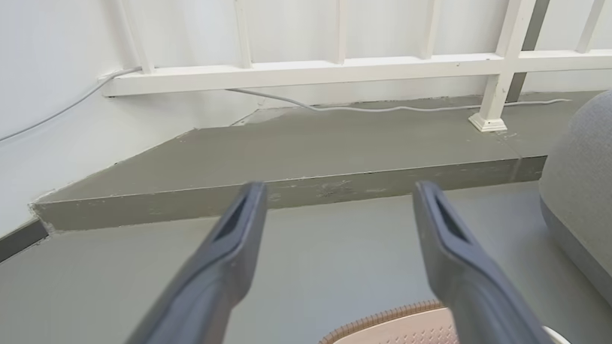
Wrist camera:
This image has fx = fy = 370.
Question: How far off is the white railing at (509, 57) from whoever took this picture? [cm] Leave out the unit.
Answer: 79.0

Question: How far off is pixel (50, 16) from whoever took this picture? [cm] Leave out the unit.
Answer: 61.3

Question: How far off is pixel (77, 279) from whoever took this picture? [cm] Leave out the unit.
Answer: 65.9

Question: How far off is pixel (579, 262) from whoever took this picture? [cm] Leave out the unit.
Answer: 58.0

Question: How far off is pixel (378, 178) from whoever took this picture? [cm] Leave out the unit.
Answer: 77.3

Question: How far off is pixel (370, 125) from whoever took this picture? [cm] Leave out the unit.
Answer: 92.8

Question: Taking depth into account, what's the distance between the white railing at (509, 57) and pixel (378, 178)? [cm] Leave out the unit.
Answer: 40.3

